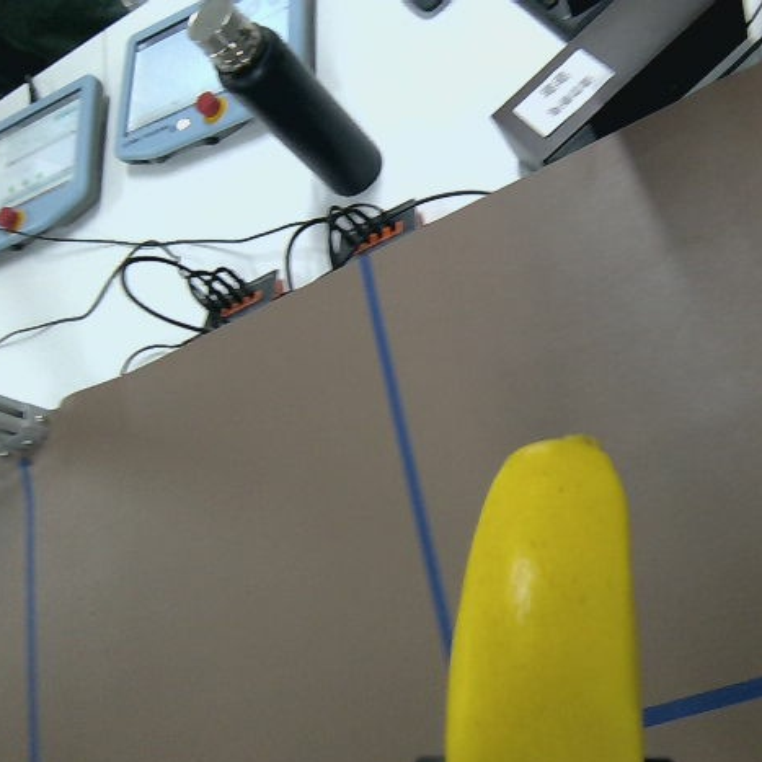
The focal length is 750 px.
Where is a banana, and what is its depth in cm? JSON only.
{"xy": [545, 702], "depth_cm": 12.9}
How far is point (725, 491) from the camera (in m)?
0.46
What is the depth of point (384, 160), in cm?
81.0
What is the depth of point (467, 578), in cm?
15.4
